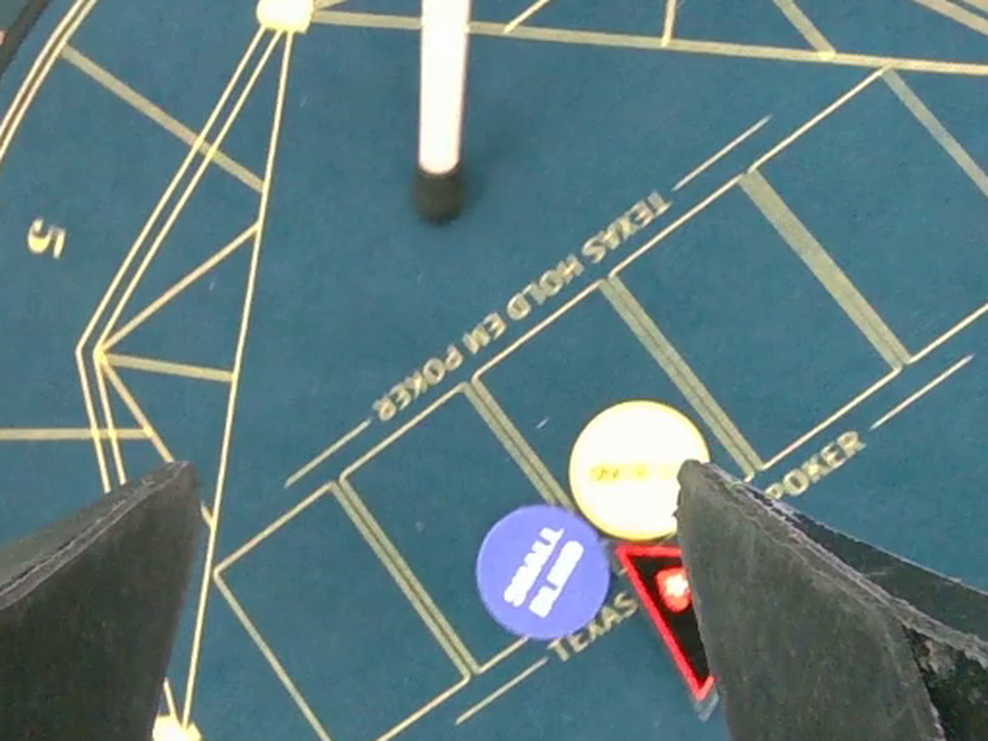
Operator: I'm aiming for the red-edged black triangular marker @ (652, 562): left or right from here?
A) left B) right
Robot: B)
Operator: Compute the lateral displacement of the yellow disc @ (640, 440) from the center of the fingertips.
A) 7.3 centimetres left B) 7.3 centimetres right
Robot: B)
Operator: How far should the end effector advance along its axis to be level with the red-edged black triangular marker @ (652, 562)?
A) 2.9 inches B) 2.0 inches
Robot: A)
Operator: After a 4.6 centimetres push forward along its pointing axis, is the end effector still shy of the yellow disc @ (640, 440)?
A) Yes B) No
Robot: A)
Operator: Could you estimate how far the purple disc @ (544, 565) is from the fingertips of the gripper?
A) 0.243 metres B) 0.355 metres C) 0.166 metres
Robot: C)
